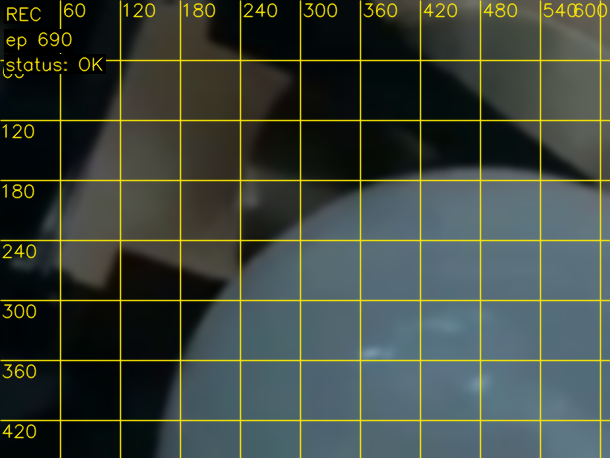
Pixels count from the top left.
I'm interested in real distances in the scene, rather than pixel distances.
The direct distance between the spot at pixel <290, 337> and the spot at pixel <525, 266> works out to 22 mm.
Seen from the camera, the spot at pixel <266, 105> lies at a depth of 222 mm.
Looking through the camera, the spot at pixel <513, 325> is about 82 mm away.
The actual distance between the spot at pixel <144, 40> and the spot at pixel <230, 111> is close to 25 mm.
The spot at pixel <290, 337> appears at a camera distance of 86 mm.
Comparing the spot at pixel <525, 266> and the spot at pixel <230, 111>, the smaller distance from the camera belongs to the spot at pixel <525, 266>.
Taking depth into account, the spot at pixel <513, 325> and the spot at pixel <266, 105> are 147 mm apart.
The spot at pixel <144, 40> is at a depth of 225 mm.
